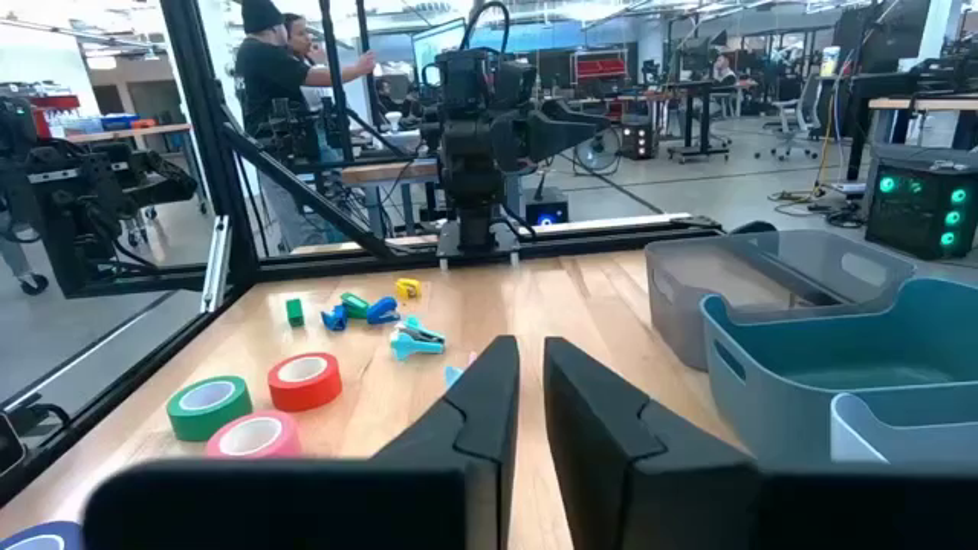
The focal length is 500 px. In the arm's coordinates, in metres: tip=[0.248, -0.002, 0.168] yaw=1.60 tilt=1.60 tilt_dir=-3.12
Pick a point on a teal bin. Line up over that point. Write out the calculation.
Teal bin: pixel (891, 356)
Spot straight below the gripper: below the image
Offset right in the image ≈ 0.294 m
Offset up in the image ≈ 0.247 m
Image right, in the arm's axes = (cos(yaw), sin(yaw)) = (cos(1.60), sin(1.60)) = (-0.029, 1.000)
Image up, in the arm's axes = (-sin(yaw), cos(yaw)) = (-1.000, -0.029)
Move = offset right × image right + offset up × image up = 0.294 × (-0.029, 1.000) + 0.247 × (-1.000, -0.029) = (-0.256, 0.287) m
Target = tip + move = (0.248, -0.002) + (-0.256, 0.287) = (-0.008, 0.285) m
Distance to move = √((-0.256)² + 0.287²) = 0.385 m
Lined up to begin with (within 0.02 m)? 0.385 ≥ 0.02, so no
